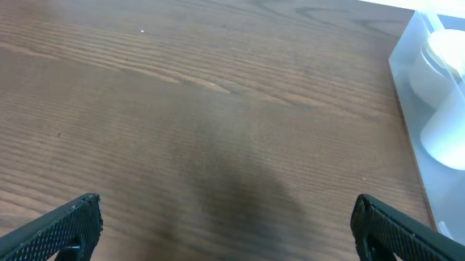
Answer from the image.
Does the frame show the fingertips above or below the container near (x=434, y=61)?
below
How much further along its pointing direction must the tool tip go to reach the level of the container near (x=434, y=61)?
19.5 cm
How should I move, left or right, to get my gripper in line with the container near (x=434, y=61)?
right
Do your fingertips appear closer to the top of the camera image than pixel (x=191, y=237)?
yes
